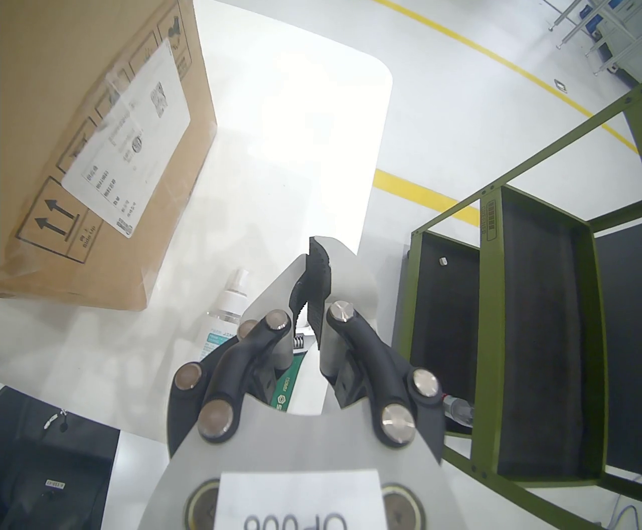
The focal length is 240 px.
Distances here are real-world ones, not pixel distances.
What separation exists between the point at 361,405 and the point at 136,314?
26.1 cm

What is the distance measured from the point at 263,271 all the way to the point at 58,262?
0.170 m

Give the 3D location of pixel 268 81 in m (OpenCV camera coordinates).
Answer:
(-0.066, -0.260, 0.348)

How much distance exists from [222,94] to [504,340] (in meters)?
0.671

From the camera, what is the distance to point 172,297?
0.818 ft

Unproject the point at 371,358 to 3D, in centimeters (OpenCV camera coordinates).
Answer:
(1.8, 3.1, 7.3)

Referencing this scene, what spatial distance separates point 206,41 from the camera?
0.349 m

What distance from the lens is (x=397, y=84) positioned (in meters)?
1.352

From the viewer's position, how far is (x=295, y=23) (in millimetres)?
1314

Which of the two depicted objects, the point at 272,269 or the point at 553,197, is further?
the point at 553,197

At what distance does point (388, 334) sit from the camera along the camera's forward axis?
3.053 feet

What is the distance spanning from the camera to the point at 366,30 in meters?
1.427

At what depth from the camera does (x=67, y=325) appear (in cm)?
22.4

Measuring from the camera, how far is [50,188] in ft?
0.365

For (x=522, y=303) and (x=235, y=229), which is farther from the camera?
(x=522, y=303)

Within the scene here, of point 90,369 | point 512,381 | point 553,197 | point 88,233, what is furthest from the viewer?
point 553,197

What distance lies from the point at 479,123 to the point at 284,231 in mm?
1747

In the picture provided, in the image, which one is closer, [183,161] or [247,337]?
[247,337]

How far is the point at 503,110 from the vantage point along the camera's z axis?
59.31 inches

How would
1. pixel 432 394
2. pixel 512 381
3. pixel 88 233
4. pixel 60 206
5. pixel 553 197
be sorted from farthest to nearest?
pixel 553 197
pixel 512 381
pixel 88 233
pixel 60 206
pixel 432 394

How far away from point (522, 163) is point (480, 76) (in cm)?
159.6

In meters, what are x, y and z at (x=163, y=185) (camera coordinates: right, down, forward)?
(-0.138, -0.066, 0.220)
